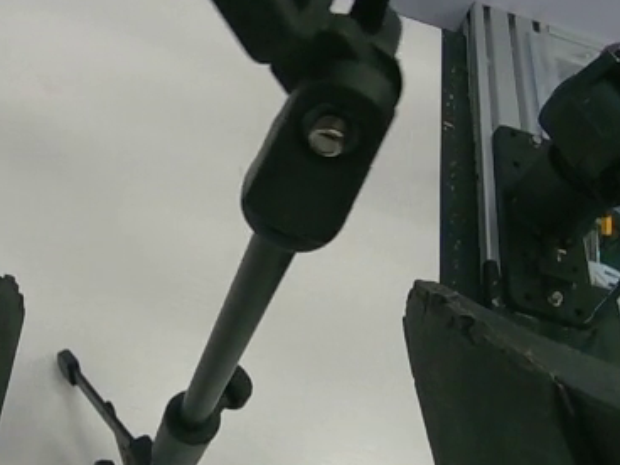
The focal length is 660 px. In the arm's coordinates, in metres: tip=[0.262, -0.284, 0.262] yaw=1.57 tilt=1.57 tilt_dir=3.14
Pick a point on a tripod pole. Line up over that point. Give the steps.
Tripod pole: at (192, 416)
Where the gripper would land: (210, 291)
Offset right in the picture ~ 0.007 m (measured in the arm's xy plane; from this camera angle, the point appears left of the landing spot)
Offset up in the picture ~ 0.004 m
Picture right, in the arm's axes = (cos(yaw), sin(yaw)) = (cos(1.57), sin(1.57)) = (0.001, 1.000)
Picture up, in the arm's axes = (-sin(yaw), cos(yaw)) = (-1.000, 0.001)
Move = offset right * picture right + offset up * picture up = 0.007 * (0.001, 1.000) + 0.004 * (-1.000, 0.001) = (-0.004, 0.007) m
Goal = tip + move = (0.262, -0.284) + (-0.004, 0.007) = (0.258, -0.277) m
Distance to move = sqrt((-0.004)**2 + 0.007**2) = 0.008 m
Lined up to begin with (within 0.02 m)? 0.008 < 0.02, so yes
